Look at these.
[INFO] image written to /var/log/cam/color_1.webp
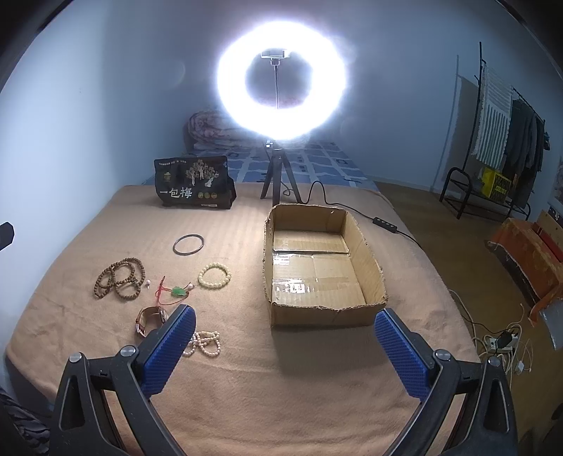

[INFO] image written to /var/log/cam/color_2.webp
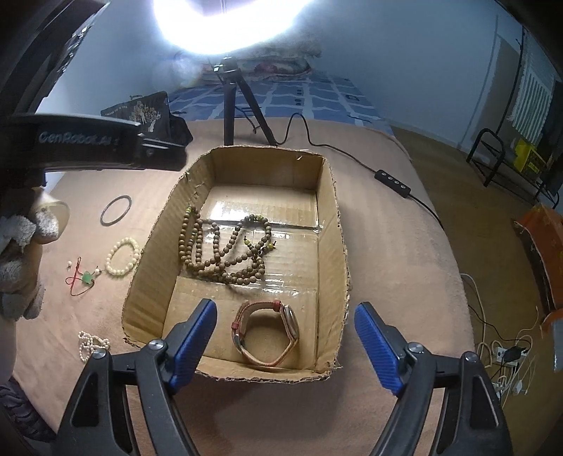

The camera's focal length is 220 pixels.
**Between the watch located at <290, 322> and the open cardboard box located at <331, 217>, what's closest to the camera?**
The watch.

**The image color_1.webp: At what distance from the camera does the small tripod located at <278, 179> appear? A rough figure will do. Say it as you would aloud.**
Fifty-two centimetres.

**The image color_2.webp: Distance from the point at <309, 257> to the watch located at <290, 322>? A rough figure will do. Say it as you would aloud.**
Nine centimetres.

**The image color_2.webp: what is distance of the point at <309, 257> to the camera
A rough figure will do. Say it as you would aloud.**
Twenty-four centimetres.

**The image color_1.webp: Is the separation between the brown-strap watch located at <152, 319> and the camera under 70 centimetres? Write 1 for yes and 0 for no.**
1

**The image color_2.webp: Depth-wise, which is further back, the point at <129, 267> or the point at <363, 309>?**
The point at <129, 267>.

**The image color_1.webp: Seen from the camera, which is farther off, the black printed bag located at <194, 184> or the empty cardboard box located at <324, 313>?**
The black printed bag.

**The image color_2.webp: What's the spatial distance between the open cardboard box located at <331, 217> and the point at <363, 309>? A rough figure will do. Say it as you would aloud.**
Thirteen centimetres.

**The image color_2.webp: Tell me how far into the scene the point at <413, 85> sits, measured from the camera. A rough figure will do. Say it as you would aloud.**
One hundred six centimetres.

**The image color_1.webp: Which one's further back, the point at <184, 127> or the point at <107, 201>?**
The point at <184, 127>.

